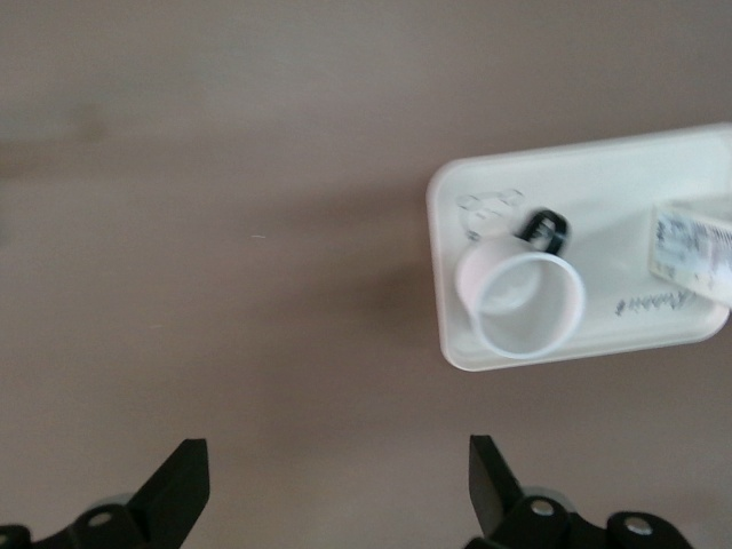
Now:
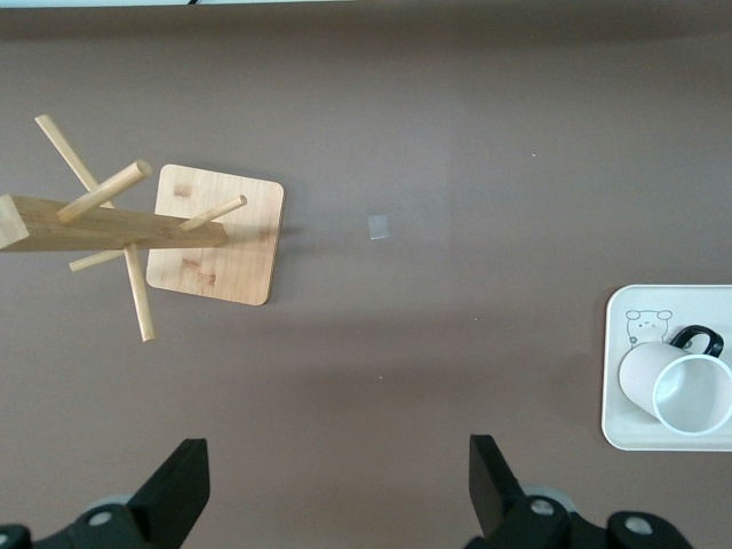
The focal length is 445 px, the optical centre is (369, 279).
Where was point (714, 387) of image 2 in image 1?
[562, 290]
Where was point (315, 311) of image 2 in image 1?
[45, 252]
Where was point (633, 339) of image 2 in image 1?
[471, 234]
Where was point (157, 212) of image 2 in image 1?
out of view
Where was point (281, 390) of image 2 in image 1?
[37, 354]
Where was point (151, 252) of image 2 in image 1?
out of view
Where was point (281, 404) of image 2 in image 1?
[44, 370]
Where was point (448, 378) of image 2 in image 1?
[241, 312]
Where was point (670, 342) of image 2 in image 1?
[522, 232]
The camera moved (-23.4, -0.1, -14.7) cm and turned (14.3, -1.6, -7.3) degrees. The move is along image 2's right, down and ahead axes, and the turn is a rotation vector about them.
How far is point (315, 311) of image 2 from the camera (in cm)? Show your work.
Same point in image 1: (45, 252)
Lens distortion: small
With the camera's turn undone = (45, 252) rotated by (-14.3, 1.6, 7.3) degrees = (61, 323)
Parallax in x = 61 − 315 = -254 px
Pixels from centre = 61 − 369 = -308 px
Depth = (focal length × move right − pixels from centre × move ahead) / parallax = (445 × (-23.4) − (-308) × (-14.7)) / (-254) = (-10413 − 4527.6) / (-254) = -14940.6 / (-254) = 58.8 cm
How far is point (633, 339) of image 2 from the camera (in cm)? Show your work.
Same point in image 1: (471, 234)
Lens distortion: small
With the camera's turn undone = (471, 234) rotated by (-14.3, 1.6, 7.3) degrees = (483, 360)
Parallax in x = 483 − 633 = -150 px
Pixels from centre = 483 − 369 = 114 px
Depth = (focal length × move right − pixels from centre × move ahead) / parallax = (445 × (-23.4) − 114 × (-14.7)) / (-150) = (-10413 − (-1675.8)) / (-150) = -8737.2 / (-150) = 58.2 cm
